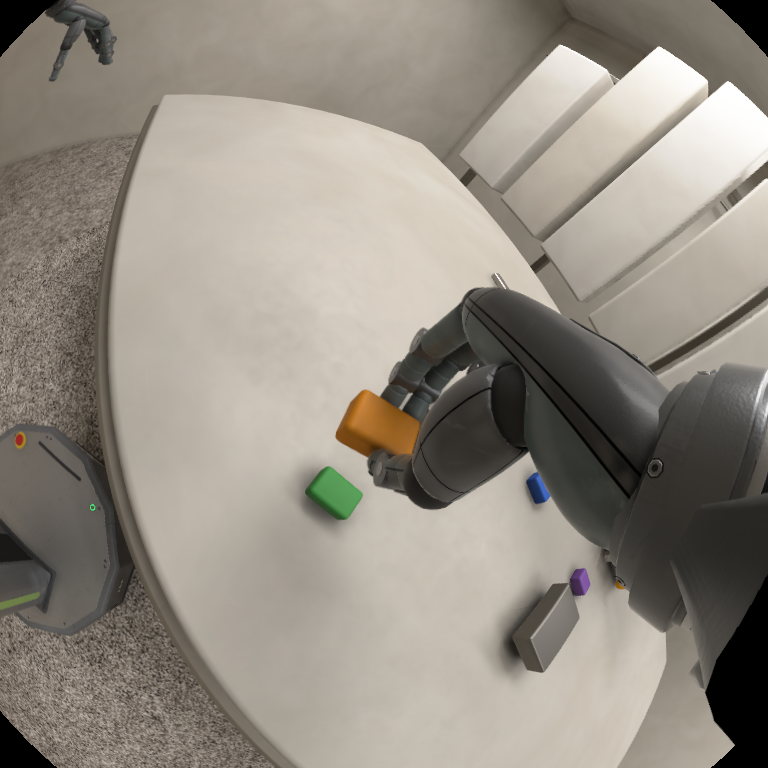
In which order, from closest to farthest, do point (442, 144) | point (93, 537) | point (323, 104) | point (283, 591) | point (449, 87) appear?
point (283, 591) < point (93, 537) < point (323, 104) < point (449, 87) < point (442, 144)

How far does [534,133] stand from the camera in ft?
3.342

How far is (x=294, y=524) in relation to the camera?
0.274m

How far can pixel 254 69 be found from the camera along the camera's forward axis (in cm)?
130.8

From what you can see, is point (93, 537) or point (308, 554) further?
point (93, 537)

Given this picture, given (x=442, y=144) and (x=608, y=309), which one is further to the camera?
(x=442, y=144)

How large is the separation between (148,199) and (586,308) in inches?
120.75

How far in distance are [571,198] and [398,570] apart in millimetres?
1532

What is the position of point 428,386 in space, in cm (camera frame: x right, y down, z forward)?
(3.1, 0.2, 21.3)

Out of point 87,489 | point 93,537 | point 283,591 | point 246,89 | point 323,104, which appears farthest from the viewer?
point 323,104

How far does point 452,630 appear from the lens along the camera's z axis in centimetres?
29.0

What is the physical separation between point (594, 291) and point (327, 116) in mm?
1326

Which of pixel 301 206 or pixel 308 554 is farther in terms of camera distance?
pixel 301 206

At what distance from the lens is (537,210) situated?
3.849 feet

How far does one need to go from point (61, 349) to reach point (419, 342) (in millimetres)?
1396

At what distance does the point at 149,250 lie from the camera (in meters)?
0.305

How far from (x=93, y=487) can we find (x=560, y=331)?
3.042 feet

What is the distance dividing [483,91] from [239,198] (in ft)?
12.006

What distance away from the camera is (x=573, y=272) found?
113.2 cm

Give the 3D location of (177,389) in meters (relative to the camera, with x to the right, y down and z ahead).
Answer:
(-0.217, 0.006, 0.269)

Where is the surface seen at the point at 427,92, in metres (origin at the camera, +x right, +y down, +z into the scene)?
(0.444, -2.973, 2.063)

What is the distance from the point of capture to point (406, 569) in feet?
1.004

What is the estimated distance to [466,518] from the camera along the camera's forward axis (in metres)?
0.377
